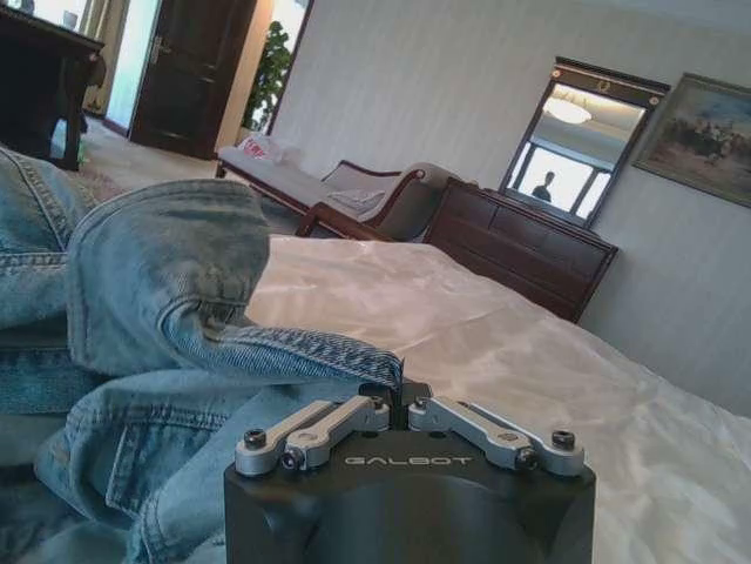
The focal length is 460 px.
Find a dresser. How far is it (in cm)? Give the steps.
Location: (548, 259)
Endpoints: (440, 204), (596, 285)
Span in pixels = sqrt((596 - 440)^2 + (285 - 204)^2) = 176 px
Real span: about 112.6 cm
Depth = focal length * real span / span in pixels = 460 * 112.6 / 176 = 294.3 cm
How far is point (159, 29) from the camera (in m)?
4.18
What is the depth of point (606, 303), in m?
3.15
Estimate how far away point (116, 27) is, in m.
4.30
